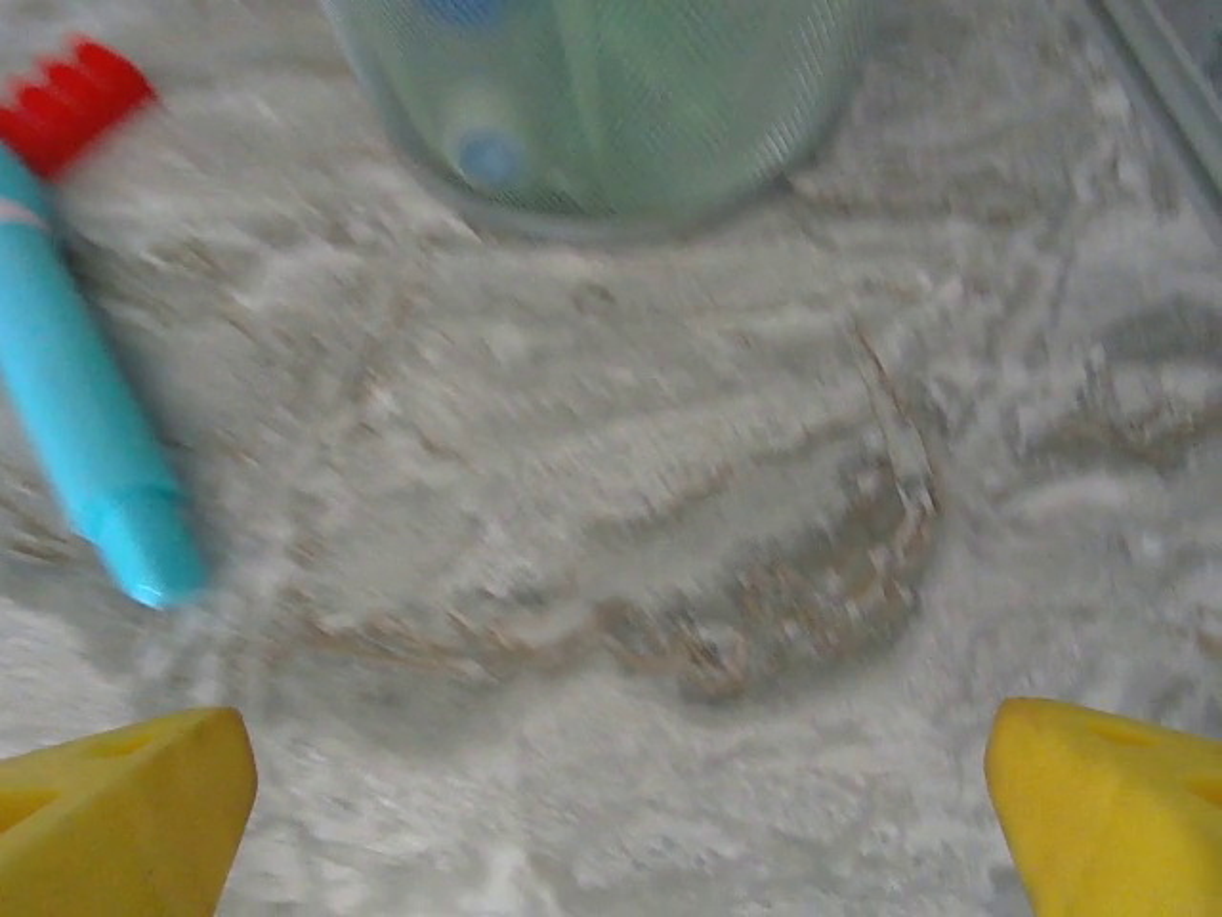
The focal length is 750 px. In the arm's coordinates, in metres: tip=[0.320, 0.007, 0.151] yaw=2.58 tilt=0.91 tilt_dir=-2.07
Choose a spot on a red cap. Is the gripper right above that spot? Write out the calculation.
Red cap: pixel (73, 109)
Spot straight below the gripper: (657, 794)
Offset right in the image: about -0.242 m
Offset up in the image: about 0.272 m
Image right, in the arm's axes = (cos(yaw), sin(yaw)) = (cos(2.58), sin(2.58)) = (-0.846, 0.533)
Image up, in the arm's axes = (-sin(yaw), cos(yaw)) = (-0.533, -0.846)
Move = offset right * image right + offset up * image up = -0.242 * (-0.846, 0.533) + 0.272 * (-0.533, -0.846) = (0.060, -0.359) m
Goal = tip + move = (0.320, 0.007) + (0.060, -0.359) = (0.380, -0.352) m
Distance to move = sqrt(0.060^2 + (-0.359)^2) = 0.364 m
Lined up (within 0.02 m)? 0.364 >= 0.02, so no
